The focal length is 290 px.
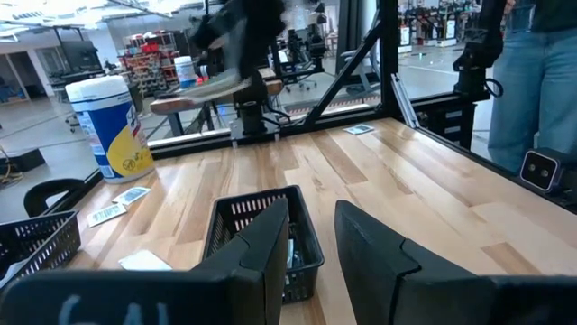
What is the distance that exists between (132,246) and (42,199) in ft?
0.989

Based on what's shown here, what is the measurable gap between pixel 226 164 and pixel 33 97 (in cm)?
551.0

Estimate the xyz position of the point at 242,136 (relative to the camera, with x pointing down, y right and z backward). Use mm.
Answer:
(-73, -119, -730)

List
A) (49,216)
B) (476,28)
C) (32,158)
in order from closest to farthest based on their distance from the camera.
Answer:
(49,216) → (476,28) → (32,158)

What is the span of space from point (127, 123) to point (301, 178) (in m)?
0.379

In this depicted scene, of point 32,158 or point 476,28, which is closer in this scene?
point 476,28

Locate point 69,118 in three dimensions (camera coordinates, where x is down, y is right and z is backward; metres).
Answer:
(-0.751, -3.494, -4.568)

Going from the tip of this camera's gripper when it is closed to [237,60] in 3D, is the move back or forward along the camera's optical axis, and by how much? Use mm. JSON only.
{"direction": "forward", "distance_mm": 182}

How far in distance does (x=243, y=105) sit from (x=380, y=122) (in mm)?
346

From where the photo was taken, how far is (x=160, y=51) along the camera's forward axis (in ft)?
12.534

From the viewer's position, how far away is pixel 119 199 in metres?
0.550

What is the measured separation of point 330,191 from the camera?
1.541ft

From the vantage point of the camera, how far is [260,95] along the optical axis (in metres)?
0.706

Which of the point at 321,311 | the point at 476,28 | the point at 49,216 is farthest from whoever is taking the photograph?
the point at 476,28

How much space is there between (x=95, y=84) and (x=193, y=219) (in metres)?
0.340

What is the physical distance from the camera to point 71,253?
1.327ft

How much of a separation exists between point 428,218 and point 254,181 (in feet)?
0.989

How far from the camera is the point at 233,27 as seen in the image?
289 millimetres

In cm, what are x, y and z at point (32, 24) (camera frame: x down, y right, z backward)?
(-196.8, -360.6, -403.3)

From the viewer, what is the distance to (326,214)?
415 mm

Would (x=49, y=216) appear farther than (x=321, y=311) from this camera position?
Yes

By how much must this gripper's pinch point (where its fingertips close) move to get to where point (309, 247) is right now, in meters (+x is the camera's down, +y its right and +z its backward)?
(0.067, 0.010, -0.199)

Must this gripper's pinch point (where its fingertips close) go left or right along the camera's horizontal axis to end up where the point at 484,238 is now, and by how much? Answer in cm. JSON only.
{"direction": "right", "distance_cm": 20.8}

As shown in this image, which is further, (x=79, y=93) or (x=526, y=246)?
(x=79, y=93)

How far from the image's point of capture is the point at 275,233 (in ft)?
0.253

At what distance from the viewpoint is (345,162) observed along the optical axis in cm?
56.0

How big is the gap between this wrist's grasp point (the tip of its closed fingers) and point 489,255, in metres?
0.286
